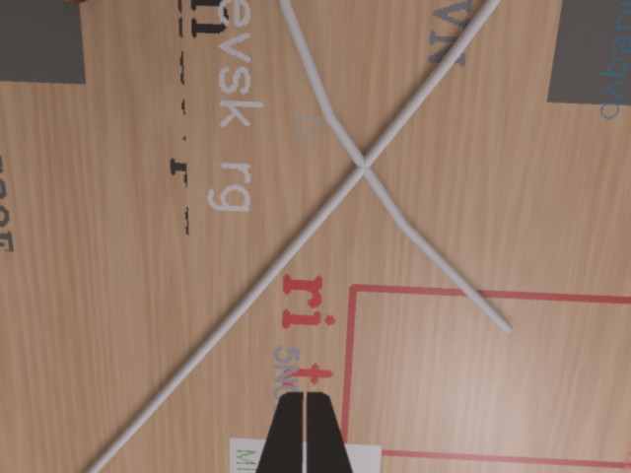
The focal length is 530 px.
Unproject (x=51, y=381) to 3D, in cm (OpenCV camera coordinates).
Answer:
(-11.2, 6.2, 22.5)

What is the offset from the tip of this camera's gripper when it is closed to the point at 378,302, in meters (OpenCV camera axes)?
(0.027, -0.011, 0.092)

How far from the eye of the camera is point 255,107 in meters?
0.190

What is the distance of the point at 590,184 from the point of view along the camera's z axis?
0.194 metres

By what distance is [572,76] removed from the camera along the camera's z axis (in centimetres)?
18.4

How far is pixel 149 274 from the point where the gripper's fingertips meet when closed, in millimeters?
114

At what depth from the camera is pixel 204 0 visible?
18.1 centimetres

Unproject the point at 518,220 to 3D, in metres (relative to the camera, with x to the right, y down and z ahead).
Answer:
(0.076, -0.006, 0.199)

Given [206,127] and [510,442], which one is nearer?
[206,127]

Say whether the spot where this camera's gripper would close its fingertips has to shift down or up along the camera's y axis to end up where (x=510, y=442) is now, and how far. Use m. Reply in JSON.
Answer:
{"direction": "down", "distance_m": 0.051}

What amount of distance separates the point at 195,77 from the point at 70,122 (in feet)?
0.164

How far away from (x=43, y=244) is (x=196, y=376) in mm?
81

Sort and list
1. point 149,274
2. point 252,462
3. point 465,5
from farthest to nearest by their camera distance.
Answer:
point 252,462, point 149,274, point 465,5

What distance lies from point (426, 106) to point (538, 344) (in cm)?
10.6

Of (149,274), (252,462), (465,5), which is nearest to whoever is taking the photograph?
(465,5)

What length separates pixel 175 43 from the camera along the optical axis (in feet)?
0.606

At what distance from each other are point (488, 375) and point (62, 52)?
0.672 ft

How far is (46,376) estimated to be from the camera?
0.736ft

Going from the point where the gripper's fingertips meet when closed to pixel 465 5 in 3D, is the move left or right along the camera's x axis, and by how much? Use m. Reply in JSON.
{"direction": "right", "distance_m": 0.053}

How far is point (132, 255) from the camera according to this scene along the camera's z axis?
0.681 ft

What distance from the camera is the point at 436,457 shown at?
22.9cm

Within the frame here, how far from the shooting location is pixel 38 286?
0.697 feet

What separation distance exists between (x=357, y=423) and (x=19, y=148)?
174 millimetres

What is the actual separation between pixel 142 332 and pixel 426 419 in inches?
4.90

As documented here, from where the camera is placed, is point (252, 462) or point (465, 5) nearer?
point (465, 5)

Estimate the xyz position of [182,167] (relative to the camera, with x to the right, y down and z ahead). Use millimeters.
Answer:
(-50, -26, 197)
